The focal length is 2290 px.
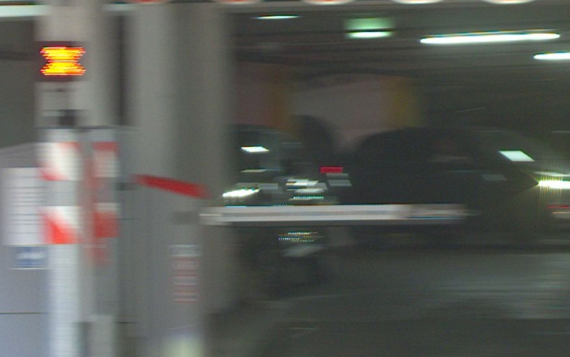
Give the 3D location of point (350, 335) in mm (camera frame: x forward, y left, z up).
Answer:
(15896, -454, -1089)

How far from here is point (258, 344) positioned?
14509mm

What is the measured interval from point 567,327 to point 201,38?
130 inches

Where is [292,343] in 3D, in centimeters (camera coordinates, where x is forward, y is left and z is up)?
(1551, -5, -111)

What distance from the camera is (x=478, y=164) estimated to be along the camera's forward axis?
3015 centimetres

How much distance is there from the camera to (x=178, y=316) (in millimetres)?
12461

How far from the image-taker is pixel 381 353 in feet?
48.6

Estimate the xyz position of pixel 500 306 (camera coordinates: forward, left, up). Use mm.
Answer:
(18651, -1762, -1036)

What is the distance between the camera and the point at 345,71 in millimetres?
30388

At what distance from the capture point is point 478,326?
53.8 feet

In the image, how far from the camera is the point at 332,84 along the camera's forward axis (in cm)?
3275

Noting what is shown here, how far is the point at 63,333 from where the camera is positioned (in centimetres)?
880

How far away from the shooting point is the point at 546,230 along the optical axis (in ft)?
96.5

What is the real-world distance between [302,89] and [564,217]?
150 inches
